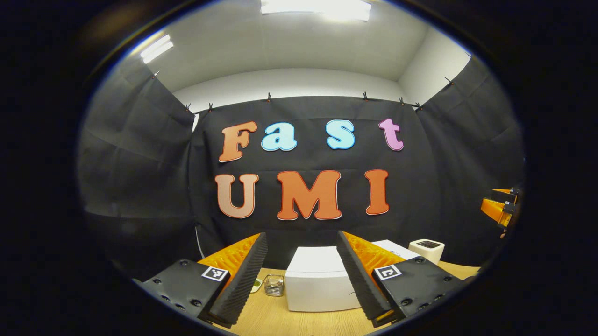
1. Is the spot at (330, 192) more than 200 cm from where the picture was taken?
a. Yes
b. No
b. No
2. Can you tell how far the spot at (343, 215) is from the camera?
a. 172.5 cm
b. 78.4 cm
b. 78.4 cm
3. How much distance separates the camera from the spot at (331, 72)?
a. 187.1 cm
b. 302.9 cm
a. 187.1 cm
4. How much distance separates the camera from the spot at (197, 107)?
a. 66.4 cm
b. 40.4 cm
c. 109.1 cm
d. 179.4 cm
d. 179.4 cm
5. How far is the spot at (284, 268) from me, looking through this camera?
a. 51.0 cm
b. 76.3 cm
b. 76.3 cm
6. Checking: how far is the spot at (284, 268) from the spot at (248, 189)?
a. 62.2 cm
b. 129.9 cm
a. 62.2 cm
